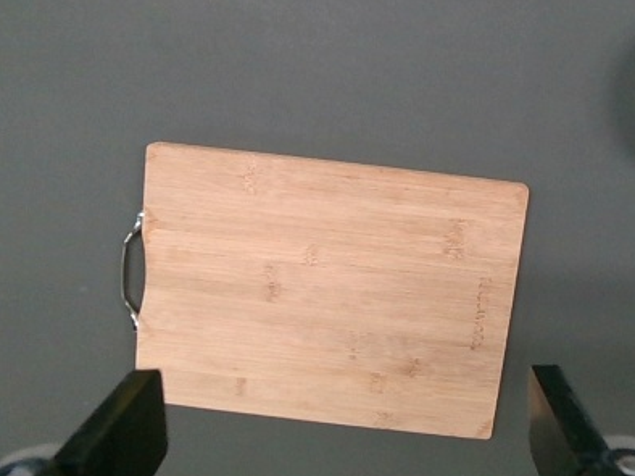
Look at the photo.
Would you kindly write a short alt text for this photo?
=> A wooden cutting board with a metal handle lies on a plain grey surface between two dark gripper fingers.
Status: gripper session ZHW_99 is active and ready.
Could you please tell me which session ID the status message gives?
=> ZHW_99
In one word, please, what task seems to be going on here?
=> Grasping
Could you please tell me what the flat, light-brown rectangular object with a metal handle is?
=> It is a wooden cutting board.
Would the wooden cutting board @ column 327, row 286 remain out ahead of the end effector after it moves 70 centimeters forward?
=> no
